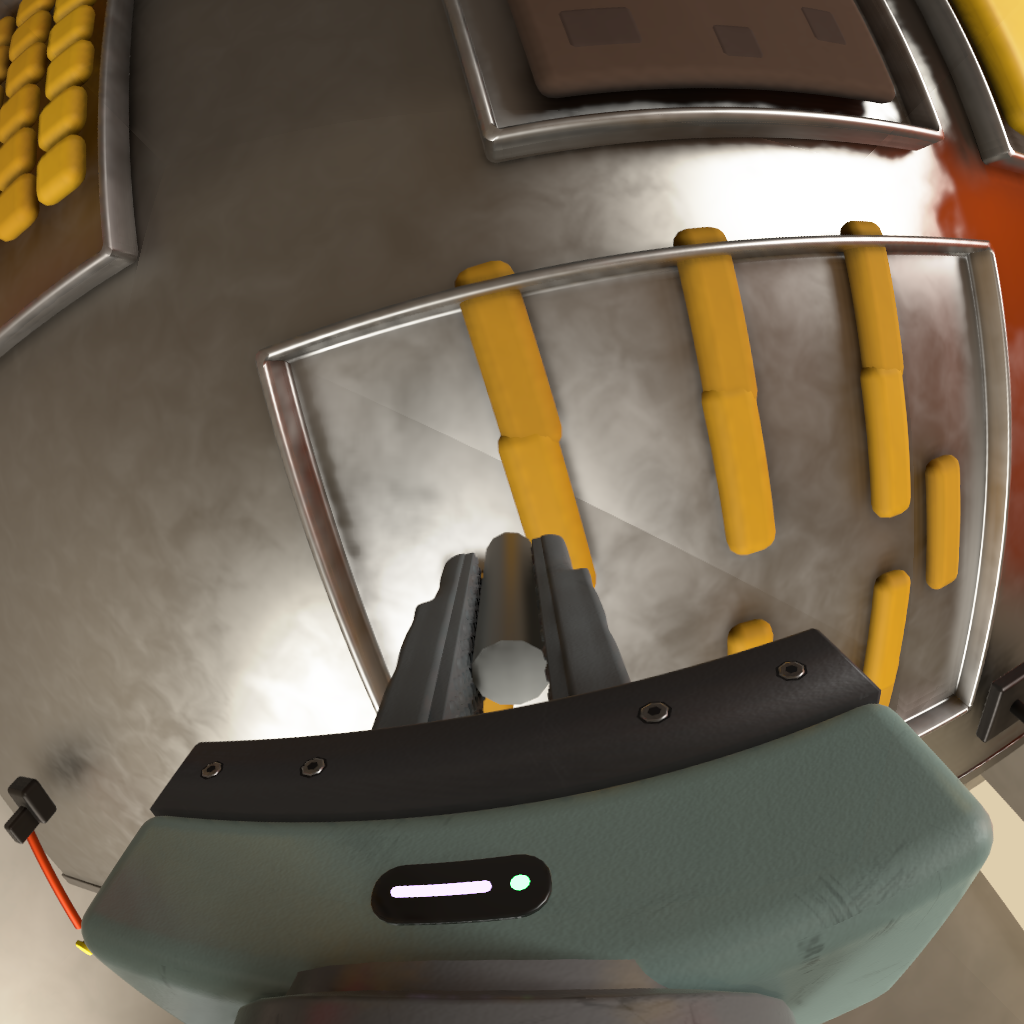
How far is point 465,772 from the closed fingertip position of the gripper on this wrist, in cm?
12.4

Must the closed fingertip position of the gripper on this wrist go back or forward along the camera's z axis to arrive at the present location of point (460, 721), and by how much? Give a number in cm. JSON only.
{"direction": "back", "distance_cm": 11.2}

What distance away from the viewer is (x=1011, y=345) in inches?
17.64

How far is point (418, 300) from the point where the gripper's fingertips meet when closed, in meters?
0.307

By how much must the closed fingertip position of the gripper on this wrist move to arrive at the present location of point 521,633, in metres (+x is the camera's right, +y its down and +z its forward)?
(0.003, 0.007, -0.060)

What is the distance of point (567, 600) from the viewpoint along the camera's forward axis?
12.5 centimetres

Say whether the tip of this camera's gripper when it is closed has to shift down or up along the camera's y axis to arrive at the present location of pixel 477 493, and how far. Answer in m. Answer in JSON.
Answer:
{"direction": "up", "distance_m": 0.041}

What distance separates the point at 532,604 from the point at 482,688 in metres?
0.030

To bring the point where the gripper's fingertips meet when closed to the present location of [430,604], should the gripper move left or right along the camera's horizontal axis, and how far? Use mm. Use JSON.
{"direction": "left", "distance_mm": 23}

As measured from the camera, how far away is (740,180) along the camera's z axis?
0.415 meters

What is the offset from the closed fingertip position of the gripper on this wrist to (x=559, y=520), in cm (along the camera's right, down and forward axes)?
(4.4, -1.5, 27.8)

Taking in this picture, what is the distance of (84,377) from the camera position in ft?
1.510

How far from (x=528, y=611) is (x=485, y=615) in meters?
0.012

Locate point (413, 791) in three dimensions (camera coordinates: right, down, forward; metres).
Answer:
(-0.013, 0.036, 0.059)

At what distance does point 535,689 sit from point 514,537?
8.0 centimetres

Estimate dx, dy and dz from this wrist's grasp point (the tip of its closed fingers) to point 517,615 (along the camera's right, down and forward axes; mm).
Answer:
(2, 4, -51)

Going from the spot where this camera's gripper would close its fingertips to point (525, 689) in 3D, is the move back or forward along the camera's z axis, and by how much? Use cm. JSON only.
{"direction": "back", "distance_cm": 6.0}

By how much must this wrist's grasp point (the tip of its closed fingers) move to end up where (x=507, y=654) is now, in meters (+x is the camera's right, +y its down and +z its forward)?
(-0.001, 0.012, -0.063)

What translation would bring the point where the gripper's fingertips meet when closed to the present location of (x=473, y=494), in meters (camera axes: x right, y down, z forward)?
(-0.037, -0.040, 0.308)

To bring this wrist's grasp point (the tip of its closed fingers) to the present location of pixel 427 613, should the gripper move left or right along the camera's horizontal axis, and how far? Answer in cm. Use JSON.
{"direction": "left", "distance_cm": 2.3}
